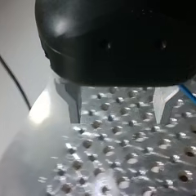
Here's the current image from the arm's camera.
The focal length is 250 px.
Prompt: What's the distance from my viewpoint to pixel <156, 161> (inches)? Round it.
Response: Estimated at 7 inches.

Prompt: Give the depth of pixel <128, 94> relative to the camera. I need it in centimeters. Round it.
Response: It's roughly 23 centimeters from the lens.

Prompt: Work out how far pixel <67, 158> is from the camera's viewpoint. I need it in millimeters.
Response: About 208 millimeters.

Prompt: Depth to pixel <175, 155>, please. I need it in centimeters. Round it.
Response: Roughly 19 centimeters.

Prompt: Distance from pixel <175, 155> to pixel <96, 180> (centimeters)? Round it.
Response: Roughly 6 centimeters.

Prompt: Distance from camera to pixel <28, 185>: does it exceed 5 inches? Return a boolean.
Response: true

